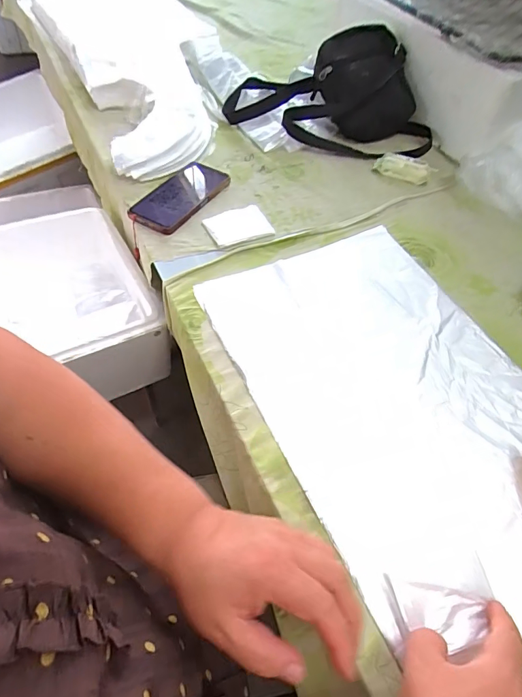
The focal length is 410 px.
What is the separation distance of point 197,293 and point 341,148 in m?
0.414

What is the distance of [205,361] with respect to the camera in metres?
0.460

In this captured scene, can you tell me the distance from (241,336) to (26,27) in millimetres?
1209

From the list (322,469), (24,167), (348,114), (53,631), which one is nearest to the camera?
(53,631)

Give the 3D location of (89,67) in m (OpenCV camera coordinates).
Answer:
(-0.359, -0.588, 0.861)

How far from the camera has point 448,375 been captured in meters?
0.468

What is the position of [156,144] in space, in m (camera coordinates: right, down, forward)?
(-0.167, -0.325, 0.657)

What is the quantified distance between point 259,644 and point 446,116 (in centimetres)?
79.6

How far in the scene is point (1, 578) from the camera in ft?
0.584

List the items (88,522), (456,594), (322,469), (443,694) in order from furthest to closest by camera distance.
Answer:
1. (322,469)
2. (456,594)
3. (88,522)
4. (443,694)

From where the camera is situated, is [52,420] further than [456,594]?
No

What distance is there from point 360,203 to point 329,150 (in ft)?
0.498

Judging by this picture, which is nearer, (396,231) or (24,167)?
(396,231)

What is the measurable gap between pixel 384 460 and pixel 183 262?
35.5cm

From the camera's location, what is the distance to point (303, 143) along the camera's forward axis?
726 mm

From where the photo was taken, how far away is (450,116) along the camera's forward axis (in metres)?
0.697

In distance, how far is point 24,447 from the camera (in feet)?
0.958

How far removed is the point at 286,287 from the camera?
528mm

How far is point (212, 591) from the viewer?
0.271m

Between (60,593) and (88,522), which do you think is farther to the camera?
(88,522)

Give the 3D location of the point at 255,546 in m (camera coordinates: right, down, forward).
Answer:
(-0.004, 0.137, 0.285)

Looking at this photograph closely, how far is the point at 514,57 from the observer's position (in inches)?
23.02

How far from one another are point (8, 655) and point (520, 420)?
47.3 cm
